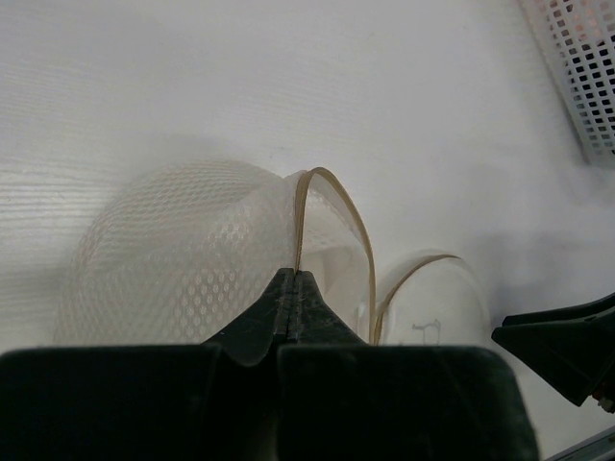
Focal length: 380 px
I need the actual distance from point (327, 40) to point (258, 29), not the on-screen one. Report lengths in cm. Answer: Approximately 5.5 cm.
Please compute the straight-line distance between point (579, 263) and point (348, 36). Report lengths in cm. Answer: 39.0 cm
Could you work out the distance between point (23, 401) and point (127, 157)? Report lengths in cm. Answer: ~21.1 cm
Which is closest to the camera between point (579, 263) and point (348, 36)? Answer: Point (348, 36), it seems.
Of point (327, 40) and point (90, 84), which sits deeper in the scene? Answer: Point (327, 40), by depth.
